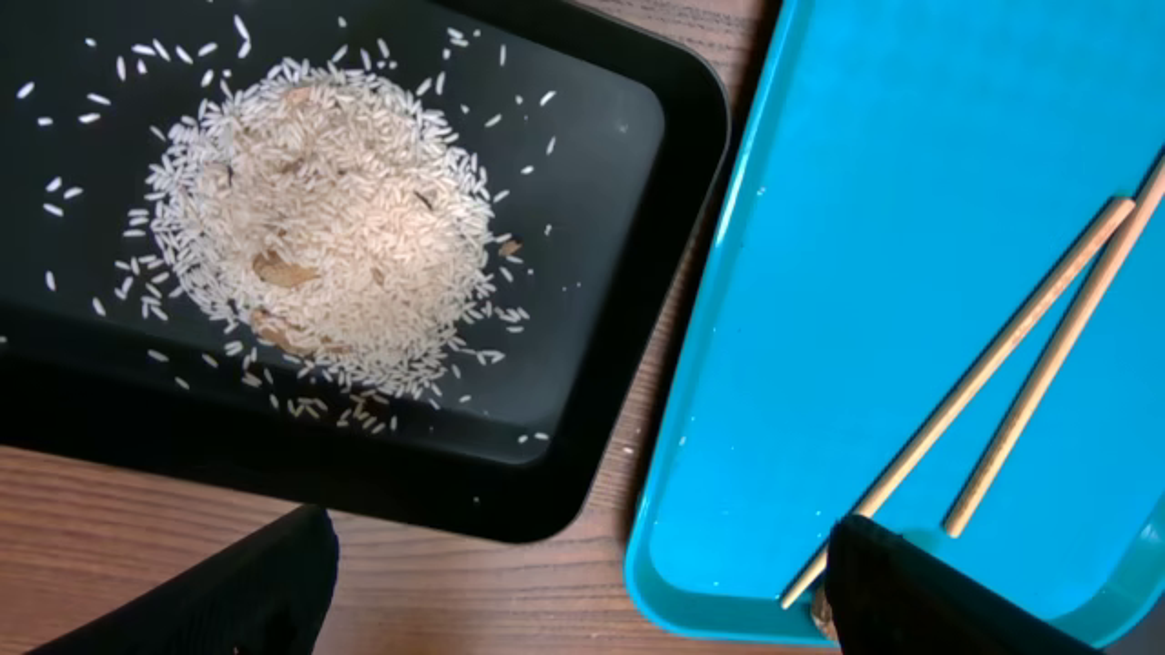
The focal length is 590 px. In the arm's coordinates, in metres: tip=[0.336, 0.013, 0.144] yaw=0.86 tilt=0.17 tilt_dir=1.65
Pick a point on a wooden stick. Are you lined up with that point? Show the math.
Wooden stick: pixel (1102, 228)
Going straight down, the gripper lands at: (538, 292)
Gap right in the picture ~ 0.238 m
Gap up in the picture ~ 0.024 m
Picture right, in the arm's axes = (cos(yaw), sin(yaw)) = (cos(0.86), sin(0.86)) = (0.652, 0.758)
Picture up, in the arm's axes = (-sin(yaw), cos(yaw)) = (-0.758, 0.652)
Move = gap right * picture right + gap up * picture up = 0.238 * (0.652, 0.758) + 0.024 * (-0.758, 0.652) = (0.137, 0.196) m
Goal = tip + move = (0.336, 0.013) + (0.137, 0.196) = (0.473, 0.209) m
Distance to move = sqrt(0.137**2 + 0.196**2) = 0.239 m
Lined up (within 0.02 m)? 0.239 >= 0.02, so no
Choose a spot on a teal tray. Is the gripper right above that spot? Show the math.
Teal tray: pixel (956, 120)
Going straight down, the gripper lands at: (538, 292)
Gap right in the picture ~ 0.165 m
Gap up in the picture ~ 0.066 m
Picture right, in the arm's axes = (cos(yaw), sin(yaw)) = (cos(0.86), sin(0.86)) = (0.652, 0.758)
Picture up, in the arm's axes = (-sin(yaw), cos(yaw)) = (-0.758, 0.652)
Move = gap right * picture right + gap up * picture up = 0.165 * (0.652, 0.758) + 0.066 * (-0.758, 0.652) = (0.058, 0.168) m
Goal = tip + move = (0.336, 0.013) + (0.058, 0.168) = (0.394, 0.181) m
Distance to move = sqrt(0.058**2 + 0.168**2) = 0.178 m
Lined up (within 0.02 m)? 0.178 >= 0.02, so no
